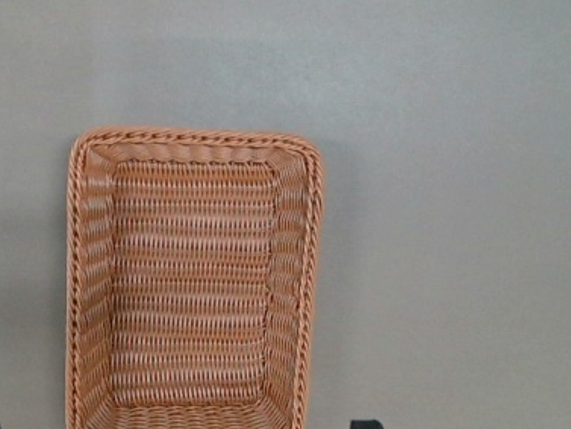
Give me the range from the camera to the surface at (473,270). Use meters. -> Approximately 0.675 meters
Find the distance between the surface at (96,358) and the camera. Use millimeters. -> Approximately 602 millimeters
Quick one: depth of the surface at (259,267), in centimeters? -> Approximately 63.6 centimeters
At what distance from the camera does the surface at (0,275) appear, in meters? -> Approximately 0.596 meters
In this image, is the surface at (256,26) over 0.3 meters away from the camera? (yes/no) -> Yes
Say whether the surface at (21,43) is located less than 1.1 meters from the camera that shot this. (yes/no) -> Yes
